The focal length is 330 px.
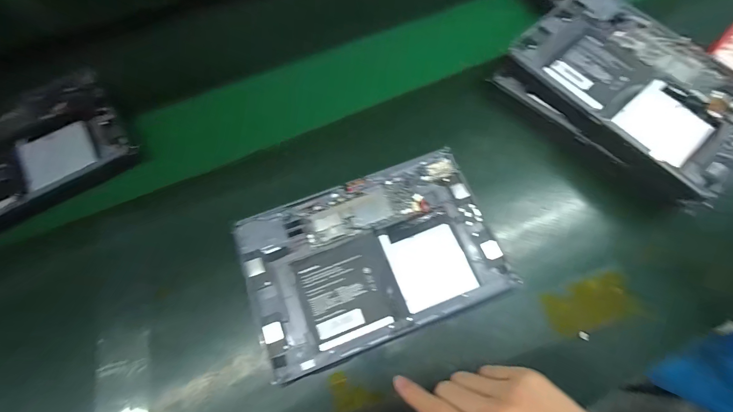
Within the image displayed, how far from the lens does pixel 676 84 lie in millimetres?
369

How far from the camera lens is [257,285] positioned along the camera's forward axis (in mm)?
330

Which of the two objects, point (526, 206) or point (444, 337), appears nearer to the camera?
point (444, 337)

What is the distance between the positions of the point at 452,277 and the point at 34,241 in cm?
50.8

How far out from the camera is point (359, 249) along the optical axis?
343mm

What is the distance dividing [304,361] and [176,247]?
0.20 meters

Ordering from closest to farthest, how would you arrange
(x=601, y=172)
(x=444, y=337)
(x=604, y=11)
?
(x=444, y=337)
(x=601, y=172)
(x=604, y=11)

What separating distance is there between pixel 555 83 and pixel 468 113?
0.10 m

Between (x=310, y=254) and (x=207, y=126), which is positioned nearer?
(x=310, y=254)

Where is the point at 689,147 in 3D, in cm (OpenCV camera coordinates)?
(33.5, -6.1, 34.2)

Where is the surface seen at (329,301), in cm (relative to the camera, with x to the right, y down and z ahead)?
(-3.7, 9.5, 32.5)

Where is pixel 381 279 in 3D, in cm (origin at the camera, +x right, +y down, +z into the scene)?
(1.5, 7.4, 32.9)

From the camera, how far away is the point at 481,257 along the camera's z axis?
341 millimetres

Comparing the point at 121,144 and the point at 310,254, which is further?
the point at 121,144

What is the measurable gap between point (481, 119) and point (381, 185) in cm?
16.2

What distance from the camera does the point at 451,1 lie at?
61.2 cm

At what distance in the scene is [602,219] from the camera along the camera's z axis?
1.223 ft

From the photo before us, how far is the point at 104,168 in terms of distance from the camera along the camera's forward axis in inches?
15.79

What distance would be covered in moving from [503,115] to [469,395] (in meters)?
0.31

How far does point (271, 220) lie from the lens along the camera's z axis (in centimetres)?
35.2

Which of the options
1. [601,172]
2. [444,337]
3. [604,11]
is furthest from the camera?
[604,11]

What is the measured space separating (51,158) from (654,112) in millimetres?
736

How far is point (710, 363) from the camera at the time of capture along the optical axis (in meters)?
0.59
